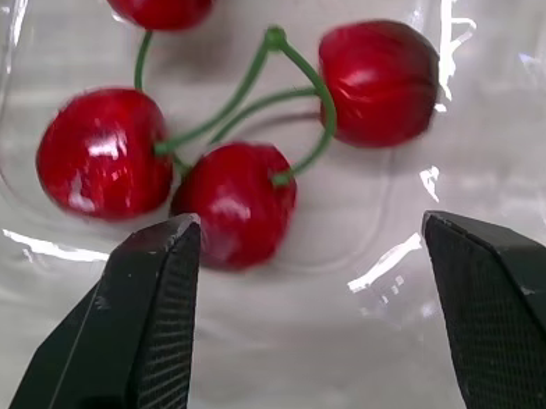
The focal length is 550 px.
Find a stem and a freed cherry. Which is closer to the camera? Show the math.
Stem: pixel (293, 93), depth ≈ 14.3 cm
Freed cherry: pixel (102, 171), depth ≈ 11.6 cm
Comparison: 11.6 < 14.3
Closer: freed cherry
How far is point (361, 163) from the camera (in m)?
0.146
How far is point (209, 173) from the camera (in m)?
0.121
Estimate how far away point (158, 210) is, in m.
0.133
